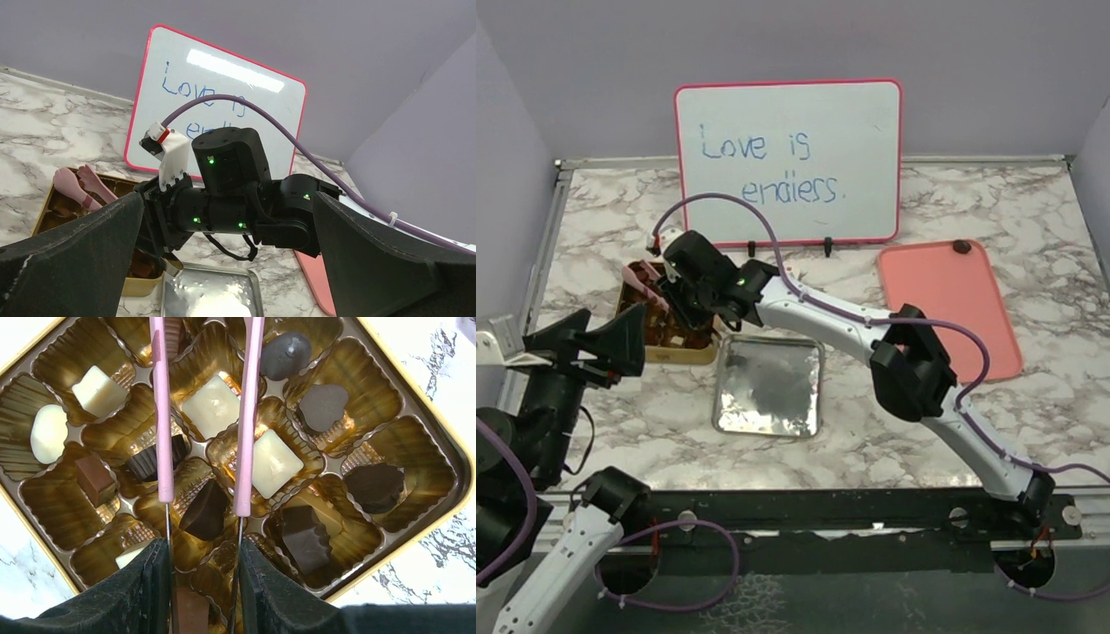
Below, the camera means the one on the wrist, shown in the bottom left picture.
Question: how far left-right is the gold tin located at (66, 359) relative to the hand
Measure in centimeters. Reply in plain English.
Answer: The side-to-side move that centers the gripper on the gold tin located at (66, 359) is 7.1cm to the left.

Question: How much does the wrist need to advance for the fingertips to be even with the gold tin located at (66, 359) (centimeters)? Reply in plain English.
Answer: In the gripper's forward direction, the gap from the tips to the gold tin located at (66, 359) measures 8.5cm.

